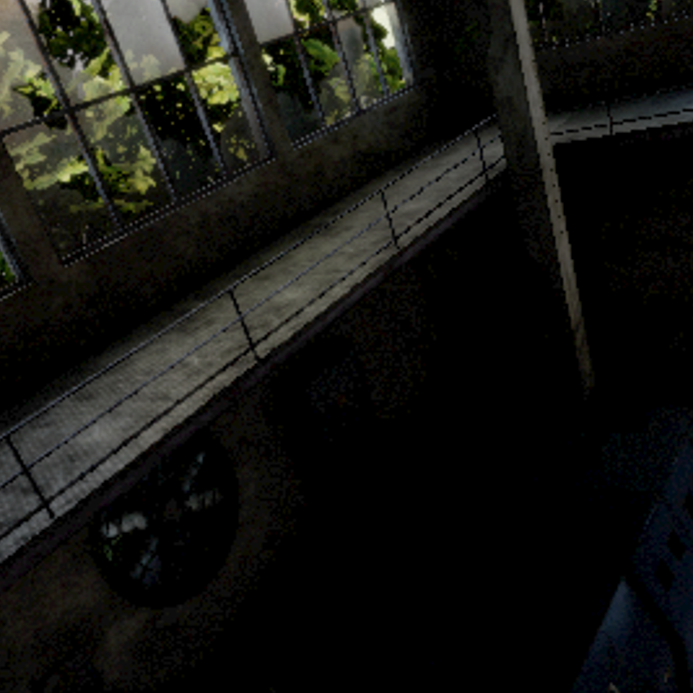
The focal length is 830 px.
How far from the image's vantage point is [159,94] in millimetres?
15375

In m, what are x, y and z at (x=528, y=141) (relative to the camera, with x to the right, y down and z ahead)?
(2.38, -2.57, 10.96)

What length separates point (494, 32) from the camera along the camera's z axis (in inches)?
417

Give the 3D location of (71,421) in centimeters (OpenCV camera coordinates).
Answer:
(-235, 70, 735)

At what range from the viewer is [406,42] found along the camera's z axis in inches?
560

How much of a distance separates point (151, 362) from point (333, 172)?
207 inches

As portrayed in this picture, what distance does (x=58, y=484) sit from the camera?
6207 mm

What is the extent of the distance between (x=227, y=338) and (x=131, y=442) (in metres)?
1.91

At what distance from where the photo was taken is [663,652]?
6.62m

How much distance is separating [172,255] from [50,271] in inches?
63.2

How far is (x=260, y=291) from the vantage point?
9309mm

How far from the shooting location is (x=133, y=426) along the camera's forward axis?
6.80 metres

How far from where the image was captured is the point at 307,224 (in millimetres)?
11700

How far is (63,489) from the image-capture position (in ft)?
18.9

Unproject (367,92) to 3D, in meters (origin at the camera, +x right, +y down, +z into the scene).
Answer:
(0.90, -9.21, 32.29)
